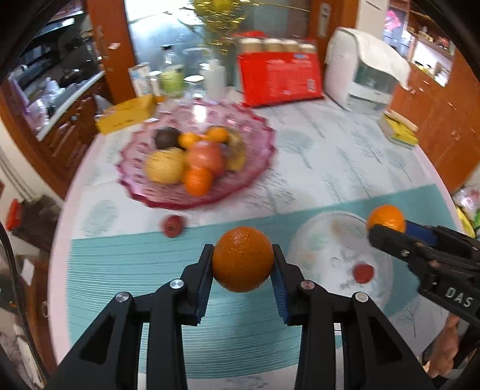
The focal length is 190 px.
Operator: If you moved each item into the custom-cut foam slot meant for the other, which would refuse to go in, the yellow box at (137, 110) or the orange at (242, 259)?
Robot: The yellow box.
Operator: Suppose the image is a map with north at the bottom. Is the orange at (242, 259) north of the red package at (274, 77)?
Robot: Yes.
